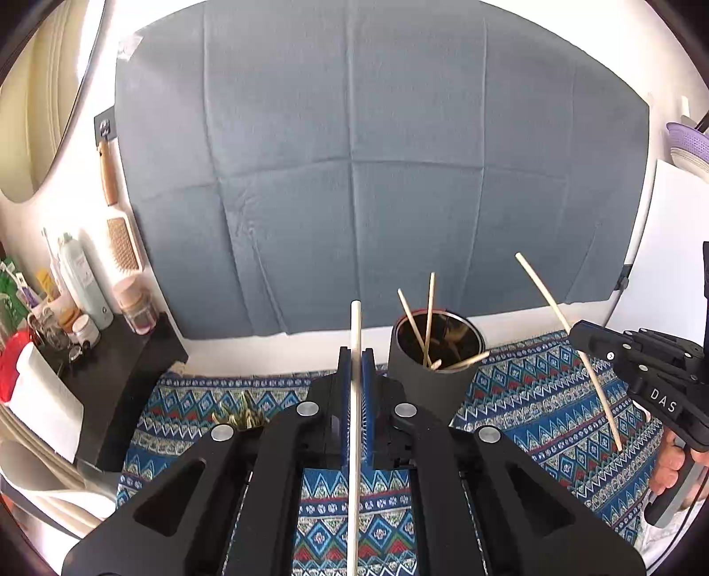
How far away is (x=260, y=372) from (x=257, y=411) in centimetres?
13.4

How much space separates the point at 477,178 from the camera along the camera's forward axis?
1.221 feet

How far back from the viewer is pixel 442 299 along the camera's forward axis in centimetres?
50.0

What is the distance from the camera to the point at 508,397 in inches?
14.89

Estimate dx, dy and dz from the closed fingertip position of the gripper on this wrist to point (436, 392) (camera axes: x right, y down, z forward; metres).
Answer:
(0.086, 0.073, 0.129)

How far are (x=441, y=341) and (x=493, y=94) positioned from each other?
0.38 meters

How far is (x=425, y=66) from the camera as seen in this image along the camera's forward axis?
0.28 m

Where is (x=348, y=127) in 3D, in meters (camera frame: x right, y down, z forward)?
(-0.007, -0.218, 0.323)

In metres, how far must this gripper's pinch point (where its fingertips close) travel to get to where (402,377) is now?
0.17

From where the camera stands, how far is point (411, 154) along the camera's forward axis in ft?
1.15

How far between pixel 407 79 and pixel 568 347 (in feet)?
1.96

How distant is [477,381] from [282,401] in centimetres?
32.3

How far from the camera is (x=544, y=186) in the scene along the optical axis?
382mm

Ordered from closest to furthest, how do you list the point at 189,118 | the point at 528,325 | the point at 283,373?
the point at 189,118 → the point at 283,373 → the point at 528,325

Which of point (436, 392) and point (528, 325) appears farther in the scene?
point (528, 325)

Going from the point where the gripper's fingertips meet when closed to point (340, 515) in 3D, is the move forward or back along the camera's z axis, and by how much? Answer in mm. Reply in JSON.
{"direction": "forward", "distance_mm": 115}

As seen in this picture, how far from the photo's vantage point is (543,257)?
1.529 feet

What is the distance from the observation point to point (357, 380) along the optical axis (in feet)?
0.38

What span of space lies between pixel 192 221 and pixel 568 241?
729mm

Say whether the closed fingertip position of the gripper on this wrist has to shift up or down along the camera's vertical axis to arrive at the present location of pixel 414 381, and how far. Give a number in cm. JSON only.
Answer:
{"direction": "down", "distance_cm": 6.0}

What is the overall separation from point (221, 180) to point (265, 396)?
1.111 feet

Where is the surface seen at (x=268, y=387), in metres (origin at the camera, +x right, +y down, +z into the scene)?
(-0.138, 0.162, 0.411)

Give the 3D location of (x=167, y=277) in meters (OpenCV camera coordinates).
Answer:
(-0.345, -0.021, 0.423)

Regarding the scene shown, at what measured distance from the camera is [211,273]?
42.7cm

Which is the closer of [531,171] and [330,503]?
[330,503]

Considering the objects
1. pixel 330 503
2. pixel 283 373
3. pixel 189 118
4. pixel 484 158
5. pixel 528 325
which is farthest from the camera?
pixel 528 325

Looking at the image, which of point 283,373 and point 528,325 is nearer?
point 283,373
